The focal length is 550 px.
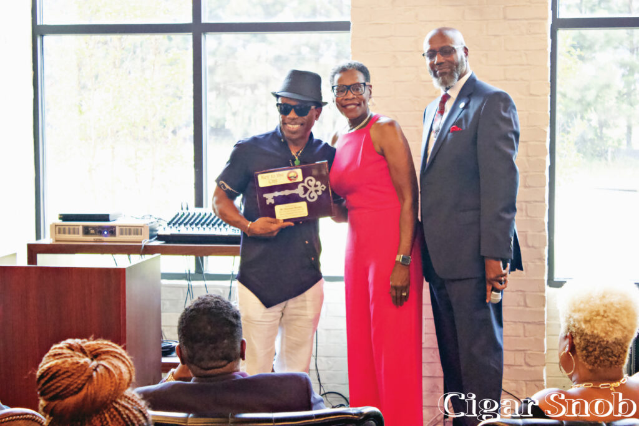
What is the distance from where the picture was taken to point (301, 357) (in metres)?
2.41

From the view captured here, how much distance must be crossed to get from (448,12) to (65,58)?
258 centimetres

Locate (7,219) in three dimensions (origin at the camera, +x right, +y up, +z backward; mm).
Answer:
(-2022, -40, -3541)

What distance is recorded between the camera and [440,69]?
2.35m

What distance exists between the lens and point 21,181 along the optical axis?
145 inches

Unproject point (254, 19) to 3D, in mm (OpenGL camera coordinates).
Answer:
(-430, 1275, -3605)

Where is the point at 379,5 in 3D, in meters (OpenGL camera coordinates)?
(0.33, 1.15, -3.03)

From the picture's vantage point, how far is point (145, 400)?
129cm

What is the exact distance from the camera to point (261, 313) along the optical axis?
236cm

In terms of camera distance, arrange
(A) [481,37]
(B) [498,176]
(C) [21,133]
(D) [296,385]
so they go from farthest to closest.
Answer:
(C) [21,133], (A) [481,37], (B) [498,176], (D) [296,385]

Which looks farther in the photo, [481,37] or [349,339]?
[481,37]

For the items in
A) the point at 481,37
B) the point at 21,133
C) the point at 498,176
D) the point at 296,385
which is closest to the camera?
the point at 296,385

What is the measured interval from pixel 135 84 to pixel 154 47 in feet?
0.92

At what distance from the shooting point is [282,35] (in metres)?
3.61

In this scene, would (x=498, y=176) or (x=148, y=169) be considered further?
(x=148, y=169)

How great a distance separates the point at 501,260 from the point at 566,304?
66 centimetres

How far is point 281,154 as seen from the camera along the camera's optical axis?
243cm

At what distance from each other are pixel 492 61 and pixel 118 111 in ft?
8.00

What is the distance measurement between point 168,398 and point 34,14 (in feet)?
11.2

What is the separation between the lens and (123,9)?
3.71 metres

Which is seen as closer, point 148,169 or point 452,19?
point 452,19

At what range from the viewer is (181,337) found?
1.47 meters

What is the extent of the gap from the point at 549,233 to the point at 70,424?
3095 millimetres
